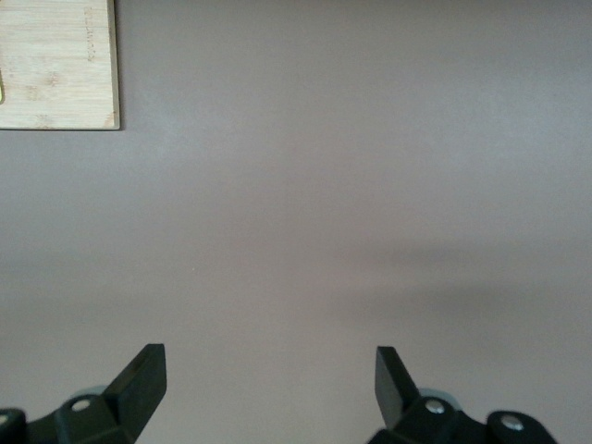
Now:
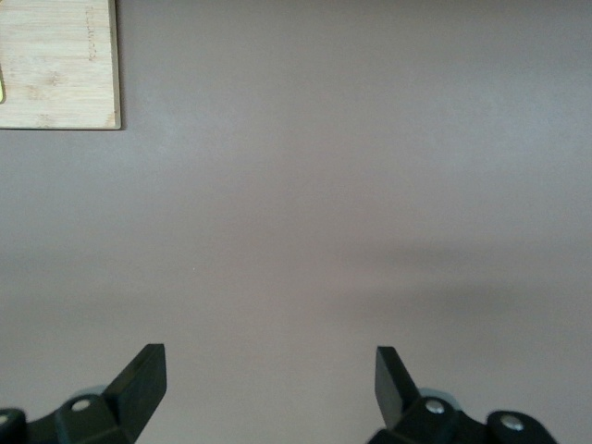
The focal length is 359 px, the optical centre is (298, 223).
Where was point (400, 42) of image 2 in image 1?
[399, 41]
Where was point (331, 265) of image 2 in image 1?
[331, 264]
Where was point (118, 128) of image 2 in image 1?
[117, 128]
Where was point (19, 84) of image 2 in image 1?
[18, 85]
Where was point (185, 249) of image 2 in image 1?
[184, 249]
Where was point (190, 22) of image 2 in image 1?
[188, 22]
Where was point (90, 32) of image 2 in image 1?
[89, 33]
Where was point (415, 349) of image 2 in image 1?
[415, 349]
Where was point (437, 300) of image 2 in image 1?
[436, 299]
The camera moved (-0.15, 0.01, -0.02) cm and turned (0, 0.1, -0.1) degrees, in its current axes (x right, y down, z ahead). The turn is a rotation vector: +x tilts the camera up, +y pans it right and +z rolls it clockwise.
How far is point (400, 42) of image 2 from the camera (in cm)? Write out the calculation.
In image 1: (399, 41)
Lens distortion: small
With the camera's turn undone = (399, 41) rotated by (0, -0.1, 0.1) degrees = (399, 41)
Shift in x = 399 - 400 = -1 px, too small to triangulate
Depth ~ 49.1 cm
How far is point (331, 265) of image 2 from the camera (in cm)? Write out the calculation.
In image 1: (331, 264)
Lens distortion: small
With the camera's turn undone = (331, 264) rotated by (0, -0.1, 0.1) degrees = (330, 264)
Shift in x = 330 - 331 = -1 px, too small to triangulate
Depth ~ 53.4 cm
